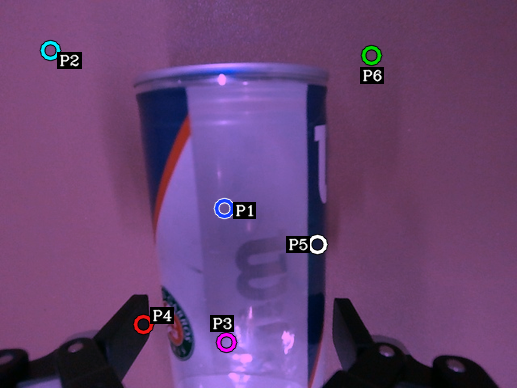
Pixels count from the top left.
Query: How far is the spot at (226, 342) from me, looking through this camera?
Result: ~11.4 cm
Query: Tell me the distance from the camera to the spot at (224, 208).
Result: ~10.3 cm
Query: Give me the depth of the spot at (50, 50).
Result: ~15.7 cm
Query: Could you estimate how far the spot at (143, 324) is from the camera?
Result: ~14.5 cm
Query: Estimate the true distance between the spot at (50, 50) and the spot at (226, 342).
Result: ~16.4 cm
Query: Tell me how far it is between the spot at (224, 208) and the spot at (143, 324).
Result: ~8.2 cm
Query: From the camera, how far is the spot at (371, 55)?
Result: ~15.2 cm
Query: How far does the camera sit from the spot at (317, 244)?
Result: ~12.5 cm
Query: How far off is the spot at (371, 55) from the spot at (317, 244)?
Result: ~9.8 cm
